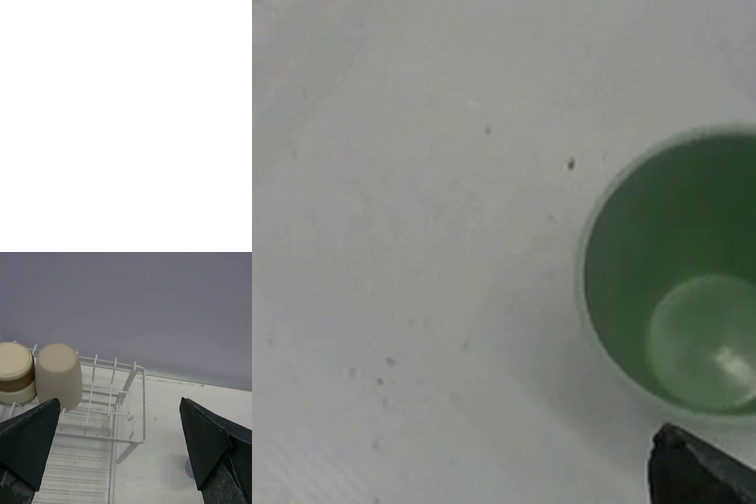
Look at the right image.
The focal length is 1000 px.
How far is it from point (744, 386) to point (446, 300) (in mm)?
111

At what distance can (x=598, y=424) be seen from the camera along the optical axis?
1.159ft

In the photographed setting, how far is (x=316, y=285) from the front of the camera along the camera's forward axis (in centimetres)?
38.6

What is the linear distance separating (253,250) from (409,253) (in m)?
0.066

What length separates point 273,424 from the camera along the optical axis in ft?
1.226

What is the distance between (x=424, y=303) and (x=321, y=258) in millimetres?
47

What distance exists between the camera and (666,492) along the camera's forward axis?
14.0 cm

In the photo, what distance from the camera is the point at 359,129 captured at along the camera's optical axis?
40.0 cm

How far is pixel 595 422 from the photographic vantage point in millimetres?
354

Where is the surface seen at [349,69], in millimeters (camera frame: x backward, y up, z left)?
(-408, 75, 64)

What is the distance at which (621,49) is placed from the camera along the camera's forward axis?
15.33 inches

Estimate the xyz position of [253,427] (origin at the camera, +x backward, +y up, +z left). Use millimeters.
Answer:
(-375, -68, 97)

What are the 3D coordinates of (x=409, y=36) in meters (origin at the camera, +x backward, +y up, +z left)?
(-0.407, 0.087, 0.039)

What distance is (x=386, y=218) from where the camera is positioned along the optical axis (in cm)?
38.8

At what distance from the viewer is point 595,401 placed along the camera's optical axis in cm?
35.5

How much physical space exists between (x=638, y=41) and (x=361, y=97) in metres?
0.111
